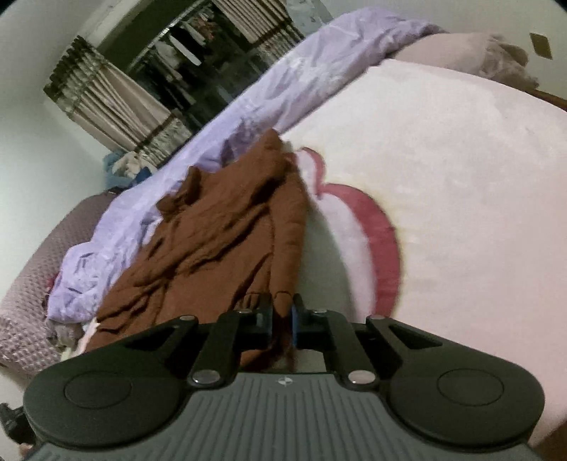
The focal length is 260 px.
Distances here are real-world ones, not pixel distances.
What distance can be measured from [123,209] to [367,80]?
167.6cm

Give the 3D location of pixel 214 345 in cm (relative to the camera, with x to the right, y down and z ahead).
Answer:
(-2.1, 3.2, 7.1)

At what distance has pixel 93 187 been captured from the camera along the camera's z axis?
6.977 feet

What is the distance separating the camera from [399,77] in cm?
37.4

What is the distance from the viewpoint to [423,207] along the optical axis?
20.2cm

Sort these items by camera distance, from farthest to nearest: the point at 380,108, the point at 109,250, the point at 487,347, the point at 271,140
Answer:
the point at 109,250
the point at 271,140
the point at 380,108
the point at 487,347

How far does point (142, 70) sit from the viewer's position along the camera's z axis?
7.524ft

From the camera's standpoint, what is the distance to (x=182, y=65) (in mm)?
2337

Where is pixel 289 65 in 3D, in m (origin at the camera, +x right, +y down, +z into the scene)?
(0.013, -0.496, 0.650)

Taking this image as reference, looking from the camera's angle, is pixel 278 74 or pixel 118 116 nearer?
pixel 278 74

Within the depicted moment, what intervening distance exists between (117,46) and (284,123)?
2.886 metres

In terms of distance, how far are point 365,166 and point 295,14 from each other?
2251 mm

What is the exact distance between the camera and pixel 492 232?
143mm

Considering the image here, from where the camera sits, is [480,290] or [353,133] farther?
[353,133]

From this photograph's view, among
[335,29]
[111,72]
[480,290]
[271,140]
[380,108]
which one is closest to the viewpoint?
[480,290]

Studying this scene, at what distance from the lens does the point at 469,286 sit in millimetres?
137

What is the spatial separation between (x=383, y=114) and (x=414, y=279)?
0.275 metres

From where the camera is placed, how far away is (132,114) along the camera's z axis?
201.5 cm

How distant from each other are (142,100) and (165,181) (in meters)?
1.816

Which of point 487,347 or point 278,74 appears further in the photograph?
point 278,74

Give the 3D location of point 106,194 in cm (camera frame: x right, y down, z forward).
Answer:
(-163.5, -39.7, 201.1)

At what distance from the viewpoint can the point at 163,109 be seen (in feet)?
6.858

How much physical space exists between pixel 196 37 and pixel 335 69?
270.5 cm
